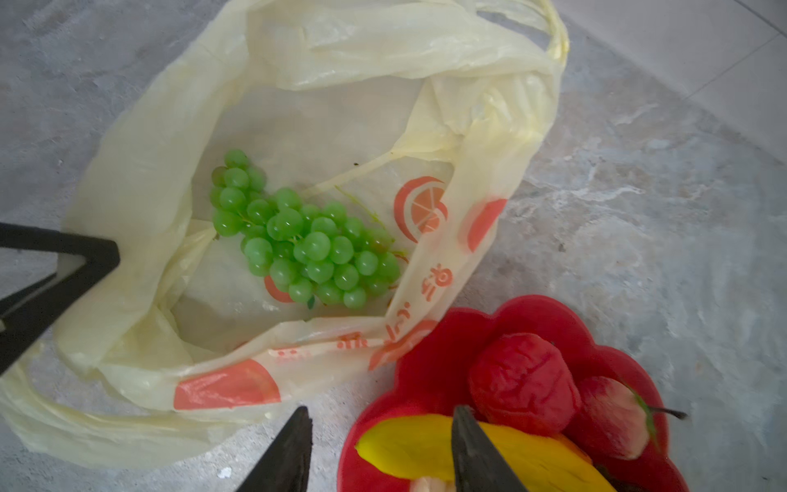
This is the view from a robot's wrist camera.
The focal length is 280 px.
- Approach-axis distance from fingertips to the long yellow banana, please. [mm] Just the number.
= 34
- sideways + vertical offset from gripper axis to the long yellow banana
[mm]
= right 13; down 69
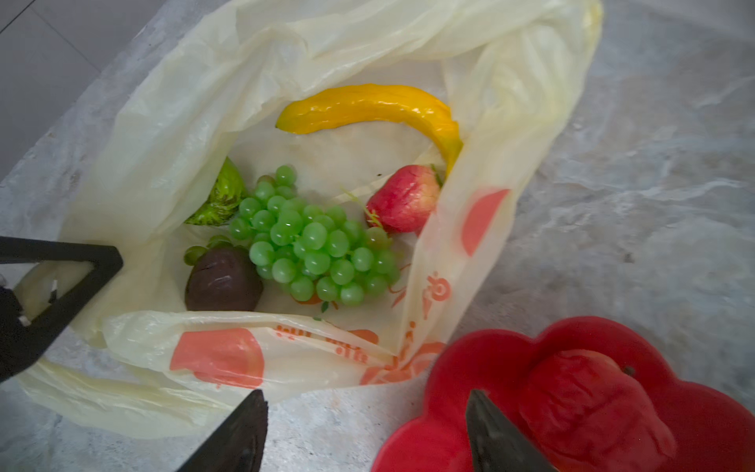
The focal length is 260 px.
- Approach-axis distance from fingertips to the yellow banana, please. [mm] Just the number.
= 227
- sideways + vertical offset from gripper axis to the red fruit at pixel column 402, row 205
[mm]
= right 28; up 20
